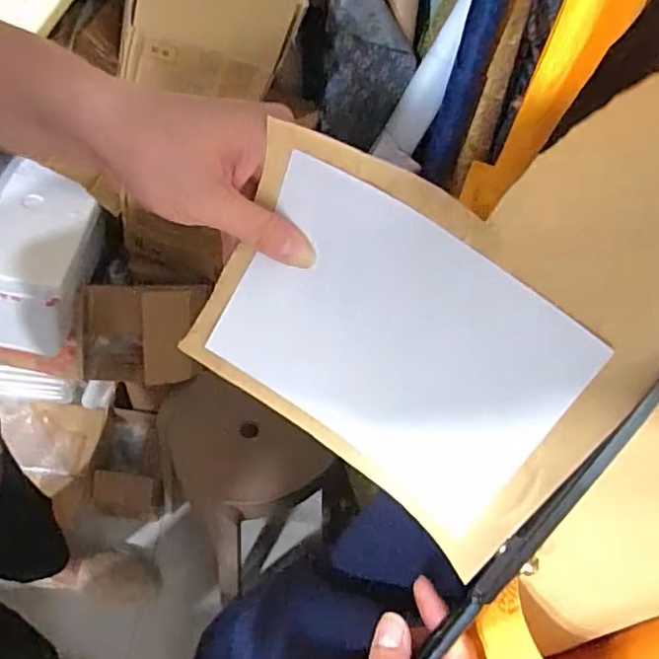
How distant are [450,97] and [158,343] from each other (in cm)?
63.1

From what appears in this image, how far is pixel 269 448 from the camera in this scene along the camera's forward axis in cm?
96.3

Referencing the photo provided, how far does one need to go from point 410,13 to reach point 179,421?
2.698 ft

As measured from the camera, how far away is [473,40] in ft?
3.06

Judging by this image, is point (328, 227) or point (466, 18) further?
point (466, 18)

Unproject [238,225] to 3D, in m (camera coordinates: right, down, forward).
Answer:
(-0.043, -0.048, 0.281)

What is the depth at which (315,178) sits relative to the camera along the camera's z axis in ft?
0.93

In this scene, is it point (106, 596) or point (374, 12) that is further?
point (106, 596)

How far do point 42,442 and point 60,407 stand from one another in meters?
0.08

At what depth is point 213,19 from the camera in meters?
0.81

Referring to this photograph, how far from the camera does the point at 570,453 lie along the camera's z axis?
10.08 inches

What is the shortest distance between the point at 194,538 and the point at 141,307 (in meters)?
0.56

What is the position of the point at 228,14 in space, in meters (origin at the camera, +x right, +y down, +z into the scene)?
(-0.134, -0.418, 0.801)

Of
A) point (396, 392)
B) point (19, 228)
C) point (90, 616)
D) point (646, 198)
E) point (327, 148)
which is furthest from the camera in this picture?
point (90, 616)

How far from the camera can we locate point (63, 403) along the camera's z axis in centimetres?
125.3

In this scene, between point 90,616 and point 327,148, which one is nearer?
point 327,148

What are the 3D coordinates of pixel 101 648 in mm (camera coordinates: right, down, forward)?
(-433, 606, 1145)

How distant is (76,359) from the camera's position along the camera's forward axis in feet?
3.89

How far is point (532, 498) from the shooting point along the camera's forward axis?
26.6 cm

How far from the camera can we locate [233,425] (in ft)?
3.25

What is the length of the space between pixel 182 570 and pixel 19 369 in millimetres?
529

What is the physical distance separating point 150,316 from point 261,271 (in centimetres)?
69.6

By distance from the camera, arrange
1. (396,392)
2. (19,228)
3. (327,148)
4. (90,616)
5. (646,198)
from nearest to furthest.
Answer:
(646,198) < (327,148) < (396,392) < (19,228) < (90,616)
